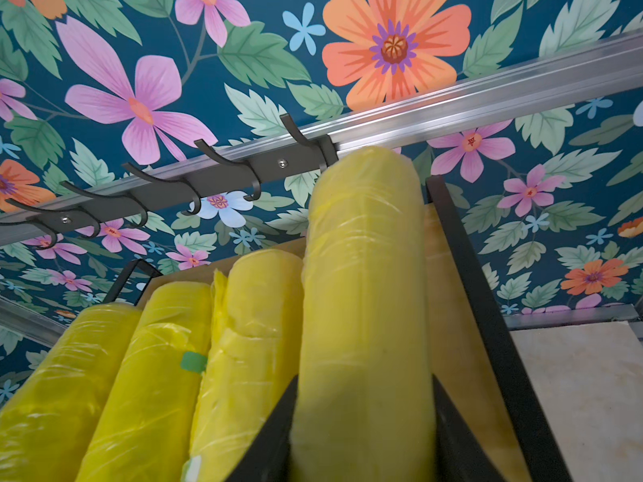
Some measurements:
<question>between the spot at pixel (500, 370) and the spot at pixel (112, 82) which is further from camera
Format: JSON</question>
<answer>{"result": "spot at pixel (112, 82)"}</answer>
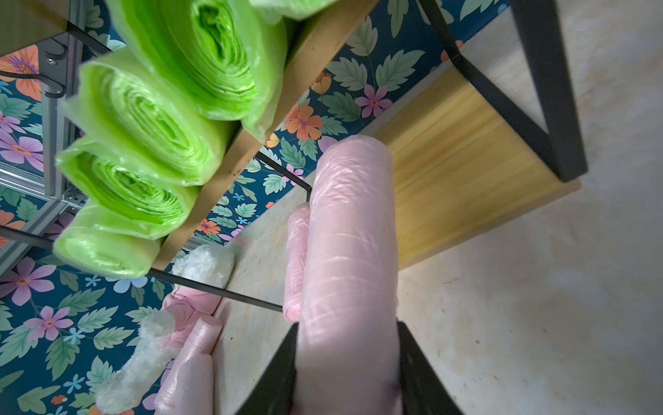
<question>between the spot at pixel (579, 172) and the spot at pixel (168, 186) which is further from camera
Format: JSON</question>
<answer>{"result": "spot at pixel (579, 172)"}</answer>
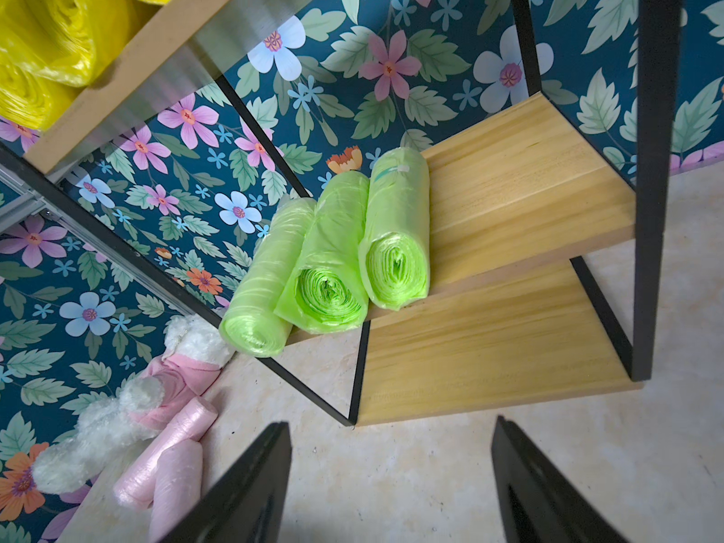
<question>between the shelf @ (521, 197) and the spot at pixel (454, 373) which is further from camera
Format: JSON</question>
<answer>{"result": "spot at pixel (454, 373)"}</answer>
